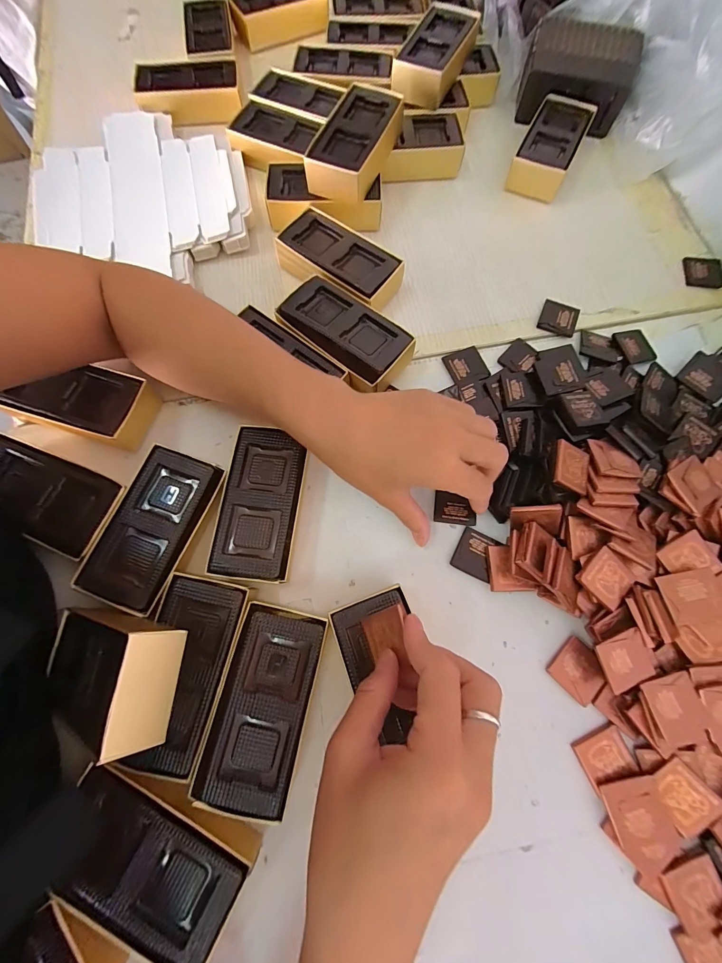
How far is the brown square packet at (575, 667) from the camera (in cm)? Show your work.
Endpoints: (556, 651), (599, 693)
True size ≈ 4.3 cm
Size in pixels = √((599 − 556)² + (693 − 651)²) = 60 px
Focal length ≈ 350 px
Distance from the camera = focal length × true size ÷ size in pixels = 350 × 4.3 ÷ 60 = 25.1 cm
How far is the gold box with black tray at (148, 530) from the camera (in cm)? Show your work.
Endpoints: (190, 456), (107, 603)
True size ≈ 12.8 cm
Size in pixels = √((190 − 107)² + (603 − 456)²) = 169 px
Distance from the camera = focal length × true size ÷ size in pixels = 350 × 12.8 ÷ 169 = 26.5 cm
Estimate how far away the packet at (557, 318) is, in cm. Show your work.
Endpoints: (539, 313), (576, 325)
True size ≈ 3.6 cm
Size in pixels = √((576 − 539)² + (325 − 313)²) = 39 px
Distance from the camera = focal length × true size ÷ size in pixels = 350 × 3.6 ÷ 39 = 32.3 cm
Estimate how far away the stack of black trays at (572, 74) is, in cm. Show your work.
Endpoints: (523, 67), (633, 88)
True size ≈ 12.7 cm
Size in pixels = √((633 − 523)² + (88 − 67)²) = 112 px
Distance from the camera = focal length × true size ÷ size in pixels = 350 × 12.7 ÷ 112 = 39.7 cm
